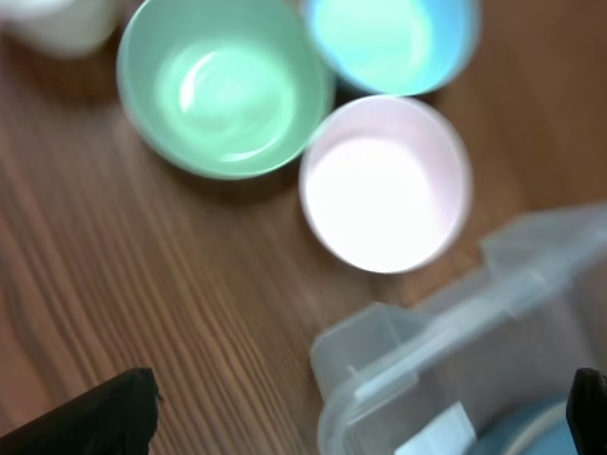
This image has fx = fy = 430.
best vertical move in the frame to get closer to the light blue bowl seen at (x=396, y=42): up
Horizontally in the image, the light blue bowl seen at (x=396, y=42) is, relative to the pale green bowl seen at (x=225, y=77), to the right.
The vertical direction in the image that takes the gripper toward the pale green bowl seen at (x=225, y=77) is up.
